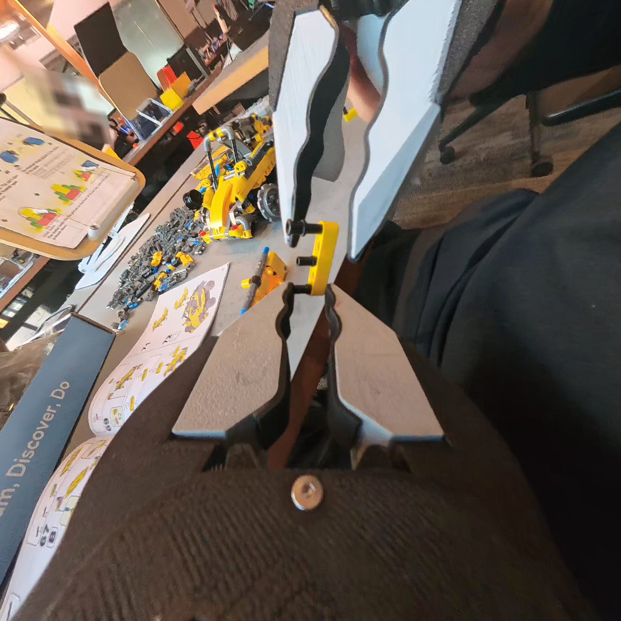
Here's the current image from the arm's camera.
**Question:** How far does the spot at pixel (125, 319) lie from the point of view of this shot?
**Answer:** I'd estimate 37.3 cm.

**Question:** How far does the spot at pixel (369, 382) lie from the point of view of this shot?
**Answer:** I'd estimate 7.7 cm.

**Question:** How far does the spot at pixel (593, 300) lie from the point of view of this shot?
**Answer:** I'd estimate 7.6 cm.

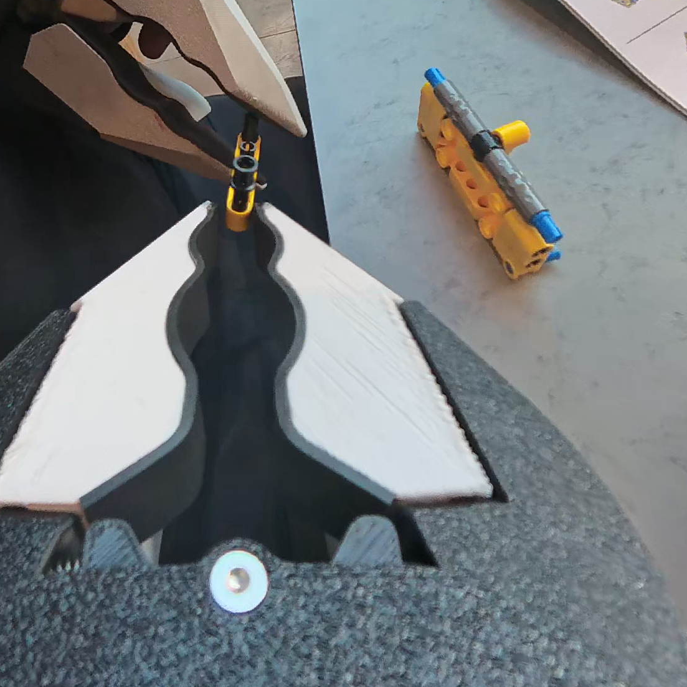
**Question:** How far does the spot at pixel (247, 208) lie from the point of view of this shot?
**Answer:** I'd estimate 13.7 cm.

**Question:** How far does the spot at pixel (31, 134) lie from the point of view of this shot?
**Answer:** I'd estimate 18.7 cm.

**Question:** How far does the spot at pixel (321, 438) lie from the point of view of this shot?
**Answer:** I'd estimate 7.5 cm.

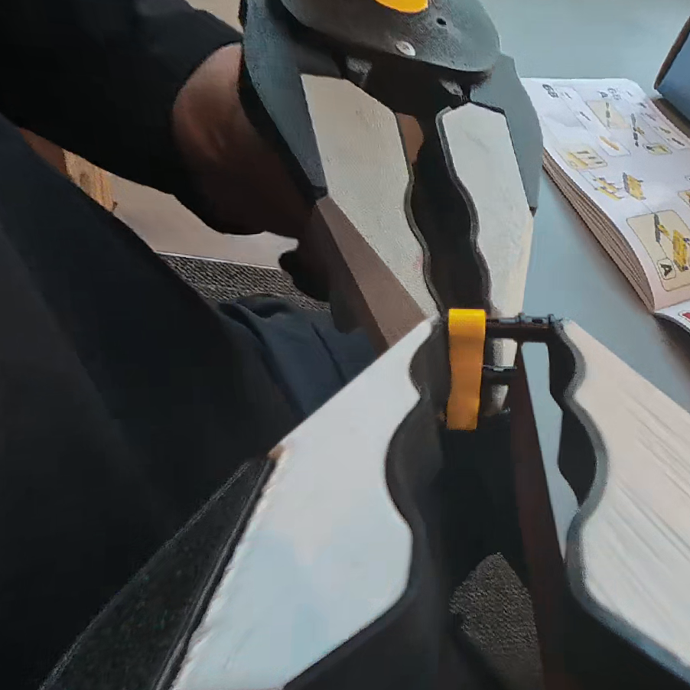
**Question:** How far does the spot at pixel (539, 43) lie from the point of view of this shot?
**Answer:** I'd estimate 43.4 cm.

**Question:** How far does the spot at pixel (125, 0) lie from the point of view of this shot?
**Answer:** I'd estimate 28.6 cm.

**Question:** How far does the spot at pixel (47, 81) lie from the point of view of this shot?
**Answer:** I'd estimate 29.9 cm.

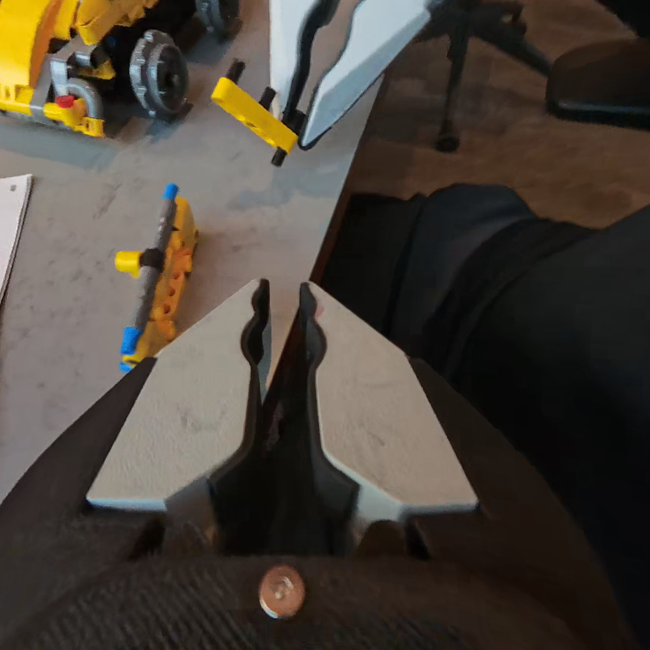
**Question:** How far does the spot at pixel (419, 53) lie from the point of view of this shot?
**Answer:** I'd estimate 138.0 cm.

**Question:** How far does the spot at pixel (634, 346) lie from the point of view of this shot?
**Answer:** I'd estimate 13.7 cm.

**Question:** How far does the spot at pixel (77, 120) lie from the point of view of this shot?
**Answer:** I'd estimate 17.5 cm.

